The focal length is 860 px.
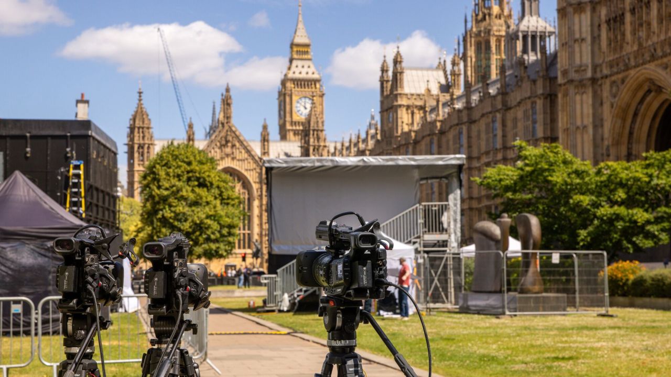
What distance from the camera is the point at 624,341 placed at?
47.8 feet

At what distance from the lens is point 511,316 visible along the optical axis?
72.4 ft

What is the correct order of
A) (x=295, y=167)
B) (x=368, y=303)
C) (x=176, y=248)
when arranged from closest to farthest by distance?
(x=176, y=248)
(x=368, y=303)
(x=295, y=167)

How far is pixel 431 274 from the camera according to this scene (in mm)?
25625

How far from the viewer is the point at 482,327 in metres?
18.4

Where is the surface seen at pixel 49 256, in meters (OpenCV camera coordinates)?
(-6.04, 1.44, 18.25)

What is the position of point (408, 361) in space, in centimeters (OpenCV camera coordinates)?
(105, 248, 1236)

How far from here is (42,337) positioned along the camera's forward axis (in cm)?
1780

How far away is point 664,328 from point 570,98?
110ft

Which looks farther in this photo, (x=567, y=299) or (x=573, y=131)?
(x=573, y=131)

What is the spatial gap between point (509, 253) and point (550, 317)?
8.07 feet

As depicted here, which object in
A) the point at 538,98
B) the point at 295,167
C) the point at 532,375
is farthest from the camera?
the point at 538,98

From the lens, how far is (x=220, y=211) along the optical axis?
5725 cm

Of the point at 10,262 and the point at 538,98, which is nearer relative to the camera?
the point at 10,262

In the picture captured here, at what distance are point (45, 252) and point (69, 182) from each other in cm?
689

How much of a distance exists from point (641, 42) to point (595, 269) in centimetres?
2475

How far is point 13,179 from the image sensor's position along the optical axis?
1903cm

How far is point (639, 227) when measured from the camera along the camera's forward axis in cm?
3419

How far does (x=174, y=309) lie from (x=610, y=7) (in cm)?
4505

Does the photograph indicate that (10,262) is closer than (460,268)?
Yes

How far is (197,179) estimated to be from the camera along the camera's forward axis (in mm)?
58312

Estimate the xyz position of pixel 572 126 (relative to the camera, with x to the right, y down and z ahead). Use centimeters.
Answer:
(1321, -347, 4825)

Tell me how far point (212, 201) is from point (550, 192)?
26.4 meters
